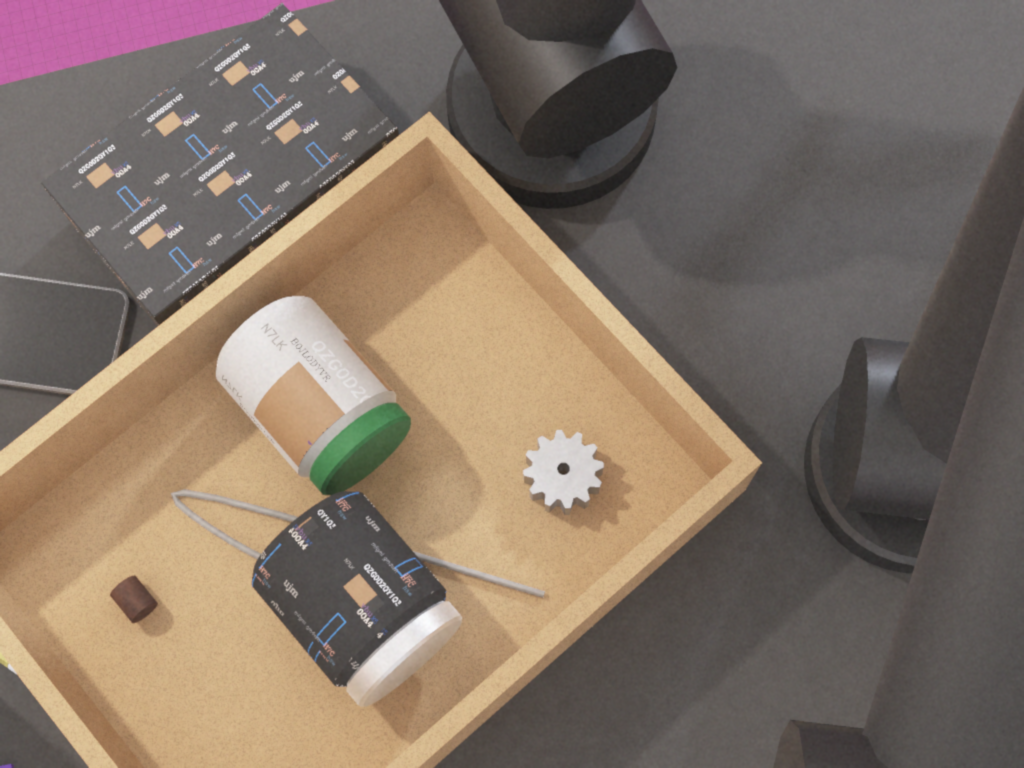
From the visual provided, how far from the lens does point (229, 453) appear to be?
99.0 cm

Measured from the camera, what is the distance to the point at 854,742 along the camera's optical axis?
0.555 m

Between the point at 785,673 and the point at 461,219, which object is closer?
the point at 785,673

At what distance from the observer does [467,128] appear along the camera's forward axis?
1.016 metres

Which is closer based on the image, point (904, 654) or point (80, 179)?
point (904, 654)

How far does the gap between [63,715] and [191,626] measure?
0.352 ft

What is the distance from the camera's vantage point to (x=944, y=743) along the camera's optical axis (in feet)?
1.734

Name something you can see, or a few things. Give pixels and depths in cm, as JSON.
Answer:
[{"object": "cylinder", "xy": [133, 599], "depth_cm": 94.5}]

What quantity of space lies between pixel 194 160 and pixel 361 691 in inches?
13.71

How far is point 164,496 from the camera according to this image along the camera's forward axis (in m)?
0.983

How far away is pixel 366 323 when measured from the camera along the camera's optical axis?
1.013m

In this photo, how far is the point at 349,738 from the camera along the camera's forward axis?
3.082ft

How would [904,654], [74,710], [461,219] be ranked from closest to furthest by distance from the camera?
[904,654] → [74,710] → [461,219]

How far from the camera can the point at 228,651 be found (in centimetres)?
95.5

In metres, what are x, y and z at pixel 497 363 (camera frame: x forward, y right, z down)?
(1.004, -0.009, -0.013)

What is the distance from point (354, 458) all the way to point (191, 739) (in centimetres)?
19.8

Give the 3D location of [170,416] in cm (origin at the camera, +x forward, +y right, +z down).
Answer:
(99.7, -21.8, 2.1)

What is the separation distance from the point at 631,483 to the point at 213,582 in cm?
26.7
